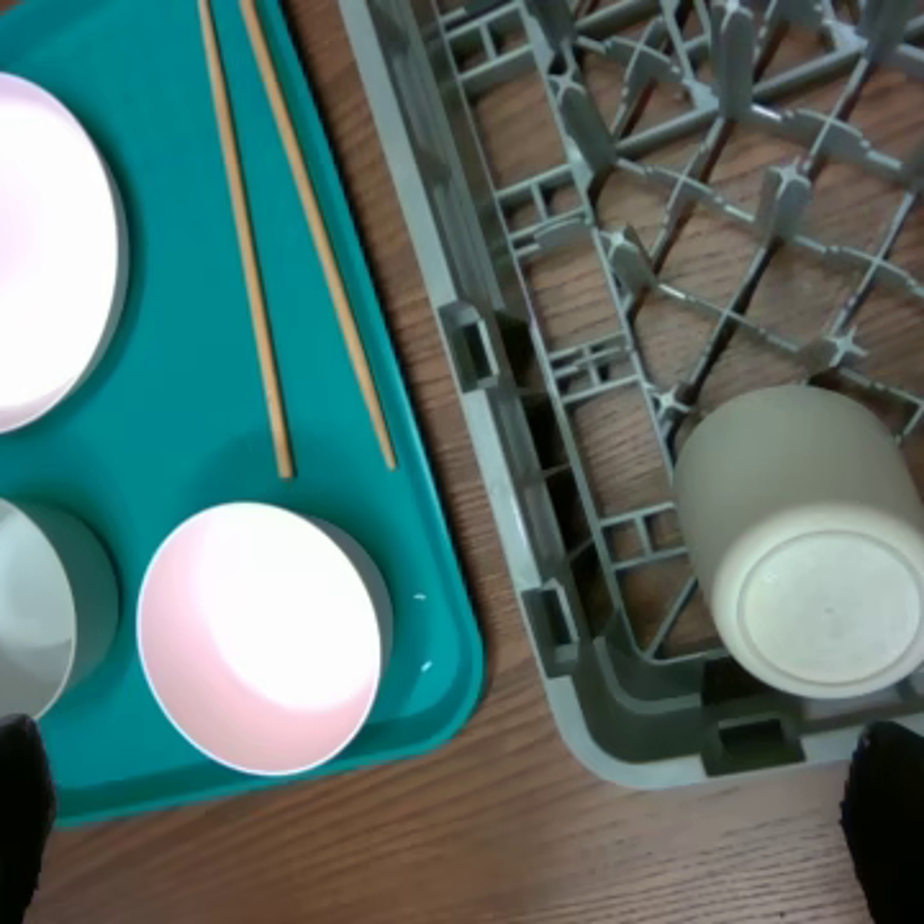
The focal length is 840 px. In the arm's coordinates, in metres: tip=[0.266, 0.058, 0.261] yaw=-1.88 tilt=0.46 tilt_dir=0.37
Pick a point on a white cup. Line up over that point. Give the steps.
White cup: pixel (812, 542)
Spot straight below the gripper: (637, 497)
Offset right in the image ≈ 0.054 m
Offset up in the image ≈ 0.007 m (measured in the arm's xy plane; from this camera angle, the point appears below the landing spot)
Image right, in the arm's axes = (cos(yaw), sin(yaw)) = (cos(-1.88), sin(-1.88)) = (-0.304, -0.953)
Image up, in the arm's axes = (-sin(yaw), cos(yaw)) = (0.953, -0.304)
Move = offset right × image right + offset up × image up = 0.054 × (-0.304, -0.953) + 0.007 × (0.953, -0.304) = (-0.010, -0.054) m
Goal = tip + move = (0.266, 0.058) + (-0.010, -0.054) = (0.256, 0.004) m
Distance to move = √((-0.010)² + (-0.054)²) = 0.055 m
Lined up before the move (within 0.02 m)? 0.055 ≥ 0.02, so no
